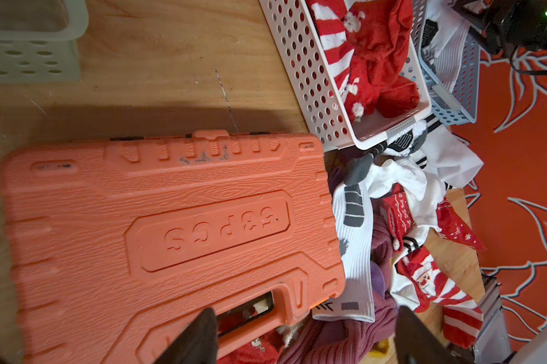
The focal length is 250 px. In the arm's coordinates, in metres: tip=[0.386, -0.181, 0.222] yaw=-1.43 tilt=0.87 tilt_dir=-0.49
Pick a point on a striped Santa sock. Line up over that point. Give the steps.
Striped Santa sock: at (436, 289)
Spot straight below the gripper: (208, 270)
Error right in the picture ~ 0.397 m
Error up in the picture ~ -0.065 m
Picture right, in the arm's axes = (cos(yaw), sin(yaw)) = (cos(-1.43), sin(-1.43)) = (0.140, -0.990)
Picture up, in the arm's axes = (-sin(yaw), cos(yaw)) = (0.990, 0.140)
Move = error right * picture right + error up * picture up = 0.397 * (0.140, -0.990) + (-0.065) * (0.990, 0.140) = (-0.009, -0.402) m
New position = tip + move = (0.386, -0.181) + (-0.009, -0.402) = (0.377, -0.583) m
Length of the move = sqrt((-0.009)**2 + (-0.402)**2) = 0.402 m
Already lined up (within 0.02 m)? 0.402 >= 0.02, so no
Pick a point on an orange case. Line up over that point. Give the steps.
Orange case: at (152, 229)
Spot straight below the gripper: (208, 270)
Error right in the picture ~ -0.045 m
Error up in the picture ~ 0.032 m
Picture right, in the arm's axes = (cos(yaw), sin(yaw)) = (cos(-1.43), sin(-1.43)) = (0.140, -0.990)
Picture up, in the arm's axes = (-sin(yaw), cos(yaw)) = (0.990, 0.140)
Move = error right * picture right + error up * picture up = -0.045 * (0.140, -0.990) + 0.032 * (0.990, 0.140) = (0.025, 0.049) m
New position = tip + move = (0.386, -0.181) + (0.025, 0.049) = (0.411, -0.132) m
Length of the move = sqrt(0.025**2 + 0.049**2) = 0.055 m
Already lined up (within 0.02 m)? 0.055 >= 0.02, so no
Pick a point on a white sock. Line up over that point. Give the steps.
White sock: at (353, 211)
Spot straight below the gripper: (208, 270)
Error right in the picture ~ 0.188 m
Error up in the picture ~ 0.055 m
Picture right, in the arm's axes = (cos(yaw), sin(yaw)) = (cos(-1.43), sin(-1.43)) = (0.140, -0.990)
Picture up, in the arm's axes = (-sin(yaw), cos(yaw)) = (0.990, 0.140)
Move = error right * picture right + error up * picture up = 0.188 * (0.140, -0.990) + 0.055 * (0.990, 0.140) = (0.081, -0.178) m
New position = tip + move = (0.386, -0.181) + (0.081, -0.178) = (0.467, -0.359) m
Length of the move = sqrt(0.081**2 + (-0.178)**2) = 0.196 m
Already lined up (within 0.02 m)? 0.196 >= 0.02, so no
